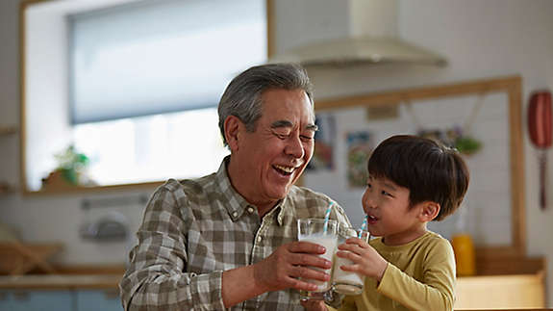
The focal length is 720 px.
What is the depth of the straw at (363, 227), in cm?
153.2
